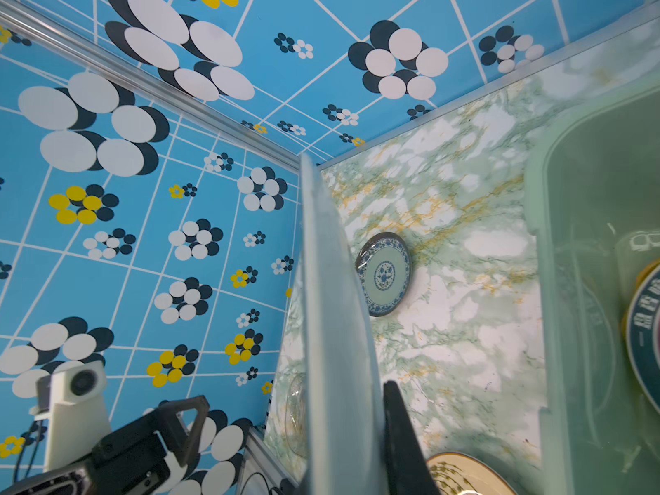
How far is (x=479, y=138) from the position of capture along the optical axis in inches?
16.69

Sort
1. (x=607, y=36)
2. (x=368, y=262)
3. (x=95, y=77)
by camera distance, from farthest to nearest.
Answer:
(x=95, y=77), (x=368, y=262), (x=607, y=36)

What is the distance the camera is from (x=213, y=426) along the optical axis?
75.7 cm

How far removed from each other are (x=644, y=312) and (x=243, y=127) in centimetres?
85.3

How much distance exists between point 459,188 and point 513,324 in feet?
0.701

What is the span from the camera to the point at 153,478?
31.5 centimetres

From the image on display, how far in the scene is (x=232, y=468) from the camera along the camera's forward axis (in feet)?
2.559

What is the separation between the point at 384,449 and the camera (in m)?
0.068

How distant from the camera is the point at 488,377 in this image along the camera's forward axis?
33.8 centimetres

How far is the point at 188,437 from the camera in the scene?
0.323 meters

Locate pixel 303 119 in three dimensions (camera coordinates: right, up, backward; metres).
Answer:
(-0.060, 0.304, -0.700)

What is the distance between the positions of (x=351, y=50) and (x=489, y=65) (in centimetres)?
23.8

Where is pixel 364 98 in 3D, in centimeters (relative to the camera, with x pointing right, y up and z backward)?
(7.8, 29.9, -57.9)

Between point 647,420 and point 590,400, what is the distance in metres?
0.144

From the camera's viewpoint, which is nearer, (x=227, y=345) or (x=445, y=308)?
(x=445, y=308)

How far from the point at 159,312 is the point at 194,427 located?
45.8cm

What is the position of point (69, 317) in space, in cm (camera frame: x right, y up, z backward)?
(-50.8, -12.9, -61.7)

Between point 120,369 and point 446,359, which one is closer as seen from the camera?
point 446,359

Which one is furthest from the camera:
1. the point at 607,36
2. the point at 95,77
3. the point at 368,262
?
the point at 95,77

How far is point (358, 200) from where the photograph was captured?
2.135 ft

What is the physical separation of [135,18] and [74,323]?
21.96 inches

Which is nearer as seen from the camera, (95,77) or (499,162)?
(499,162)

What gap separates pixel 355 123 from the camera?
0.663 metres
